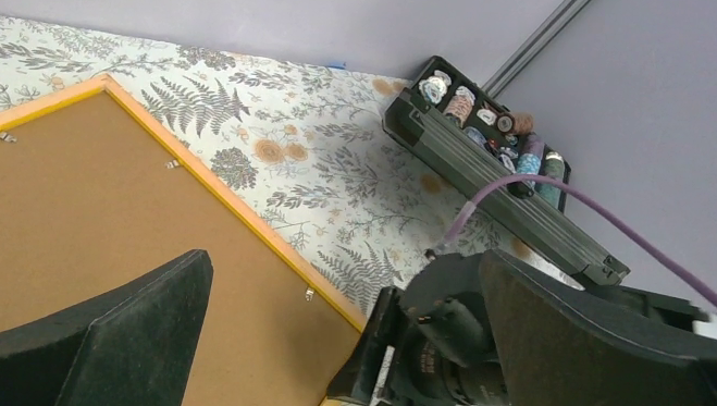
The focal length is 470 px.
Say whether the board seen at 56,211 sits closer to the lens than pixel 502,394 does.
Nope.

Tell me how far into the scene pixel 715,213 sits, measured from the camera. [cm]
70.0 centimeters.

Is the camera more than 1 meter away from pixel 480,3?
Nope.

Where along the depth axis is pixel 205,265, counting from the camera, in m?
0.143 meters.

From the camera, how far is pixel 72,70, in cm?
53.0 centimeters.

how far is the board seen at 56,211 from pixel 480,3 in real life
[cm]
68.5 centimeters.

